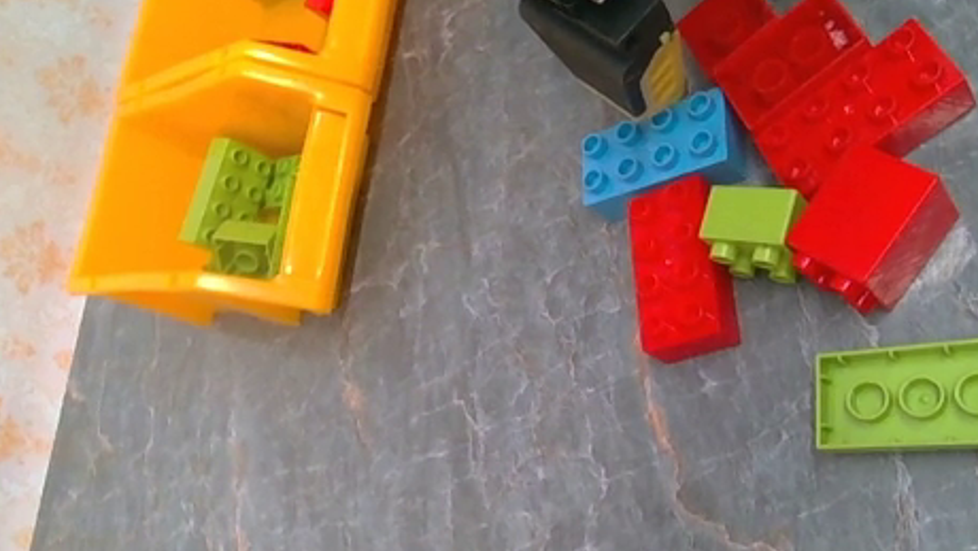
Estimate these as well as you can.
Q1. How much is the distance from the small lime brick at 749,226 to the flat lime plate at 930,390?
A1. 7.8 centimeters

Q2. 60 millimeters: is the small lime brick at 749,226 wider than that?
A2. No

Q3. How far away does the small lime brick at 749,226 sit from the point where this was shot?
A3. 28.1 centimeters

